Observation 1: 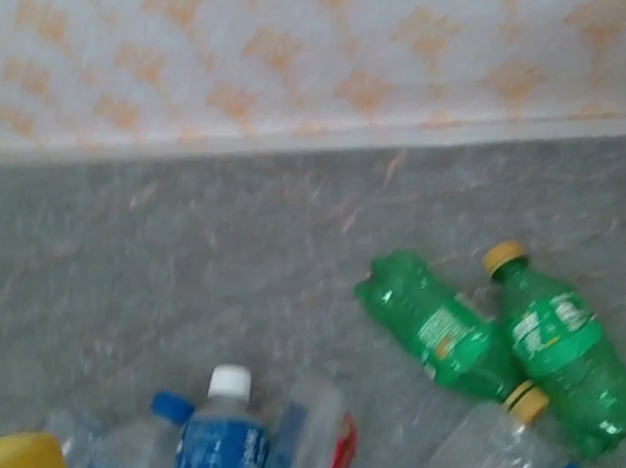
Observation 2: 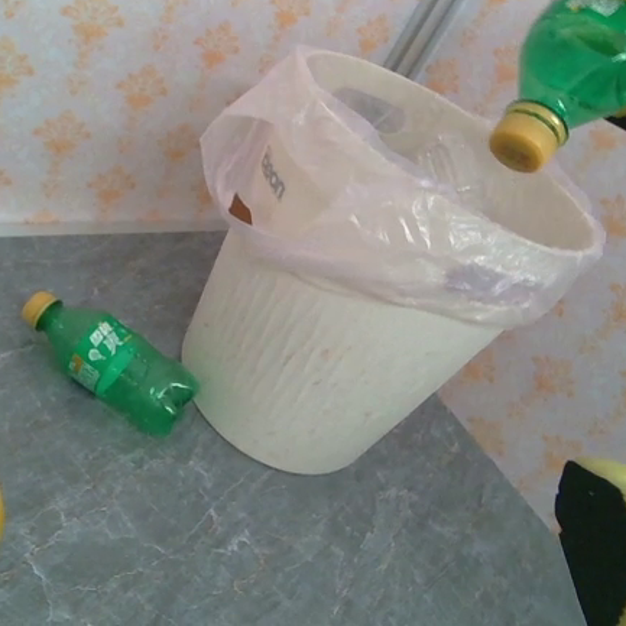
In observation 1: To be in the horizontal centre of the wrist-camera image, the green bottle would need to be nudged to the left.
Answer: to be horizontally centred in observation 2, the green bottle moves right.
